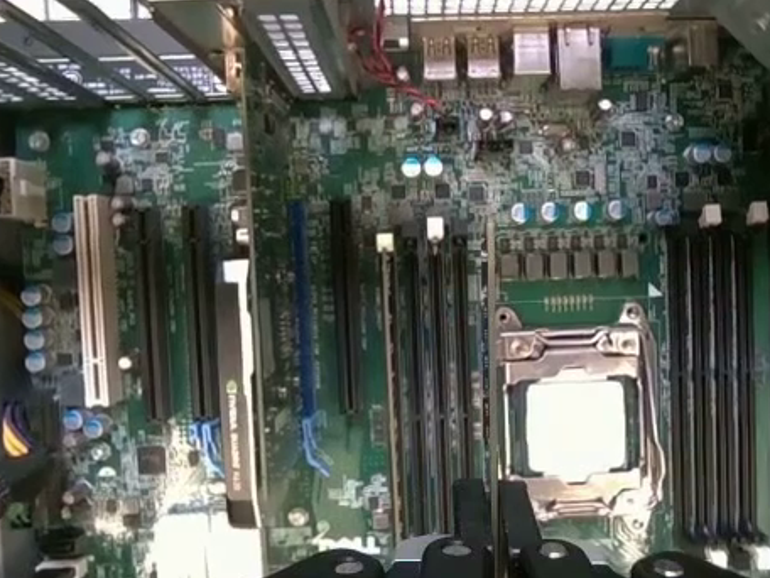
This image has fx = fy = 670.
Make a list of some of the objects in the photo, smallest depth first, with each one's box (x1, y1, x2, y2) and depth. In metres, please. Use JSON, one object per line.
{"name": "white expansion slot", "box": [73, 194, 123, 407], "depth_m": 0.265}
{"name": "black RAM slot", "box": [135, 208, 174, 421], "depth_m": 0.273}
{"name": "black RAM slot", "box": [182, 206, 220, 419], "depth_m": 0.275}
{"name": "blue expansion slot", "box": [289, 199, 331, 477], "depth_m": 0.279}
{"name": "black RAM slot", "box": [380, 252, 417, 539], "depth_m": 0.279}
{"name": "black RAM slot", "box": [427, 243, 453, 532], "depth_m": 0.281}
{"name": "black RAM slot", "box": [329, 199, 361, 414], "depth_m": 0.283}
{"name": "black RAM slot", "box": [400, 238, 432, 534], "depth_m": 0.286}
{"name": "black RAM slot", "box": [453, 237, 478, 478], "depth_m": 0.287}
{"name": "black RAM slot", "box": [735, 237, 760, 539], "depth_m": 0.289}
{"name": "black RAM slot", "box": [667, 233, 702, 543], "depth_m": 0.291}
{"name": "black RAM slot", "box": [711, 230, 741, 539], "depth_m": 0.292}
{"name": "black RAM slot", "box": [689, 235, 718, 543], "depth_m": 0.292}

